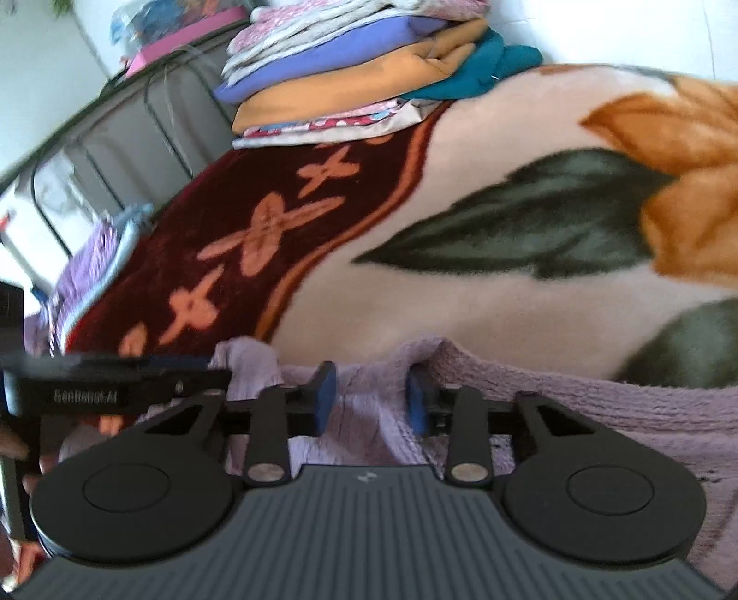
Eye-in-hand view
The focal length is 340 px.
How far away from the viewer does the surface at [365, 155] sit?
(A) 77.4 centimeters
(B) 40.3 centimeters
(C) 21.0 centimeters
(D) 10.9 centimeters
B
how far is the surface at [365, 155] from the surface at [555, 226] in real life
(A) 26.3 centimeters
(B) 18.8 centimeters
A
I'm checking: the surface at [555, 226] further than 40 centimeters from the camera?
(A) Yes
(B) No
B
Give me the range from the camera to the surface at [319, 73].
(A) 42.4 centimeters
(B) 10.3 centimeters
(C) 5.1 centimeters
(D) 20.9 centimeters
A
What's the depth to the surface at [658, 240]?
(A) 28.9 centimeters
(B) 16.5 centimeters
B
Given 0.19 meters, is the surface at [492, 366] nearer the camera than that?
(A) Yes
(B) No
A
